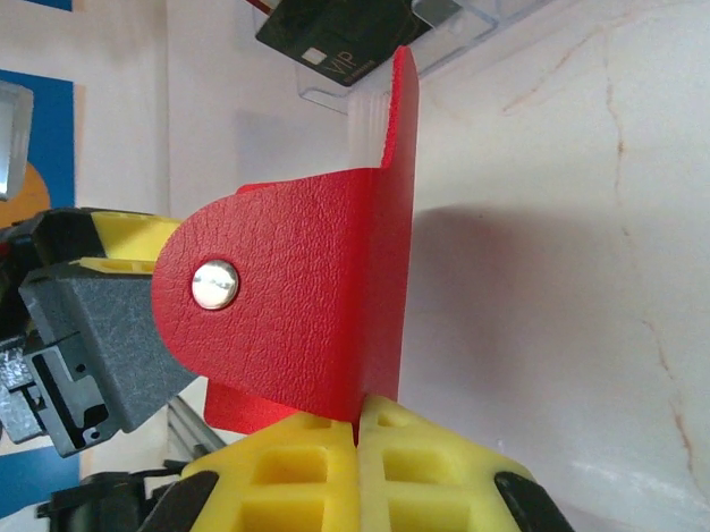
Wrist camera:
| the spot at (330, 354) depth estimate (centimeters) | 8 |
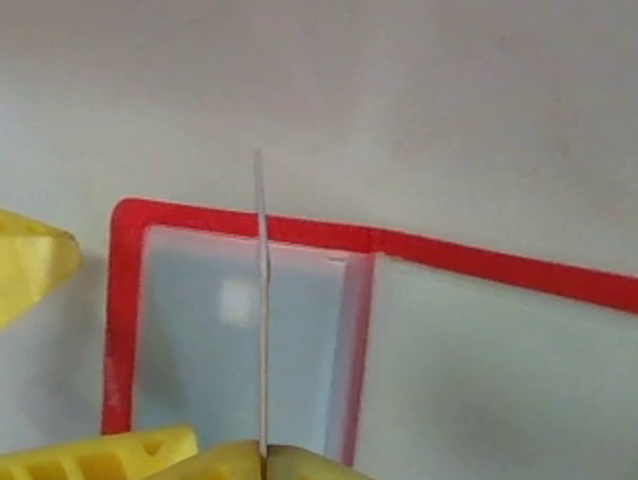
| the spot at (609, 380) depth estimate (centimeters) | 15 |
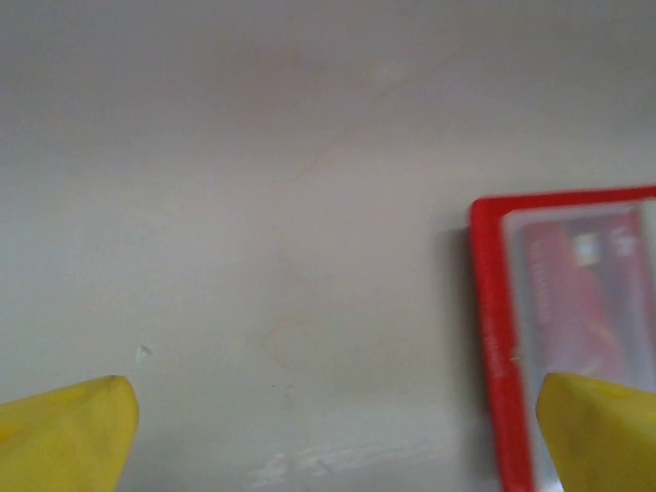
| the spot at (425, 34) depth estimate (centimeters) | 15 |
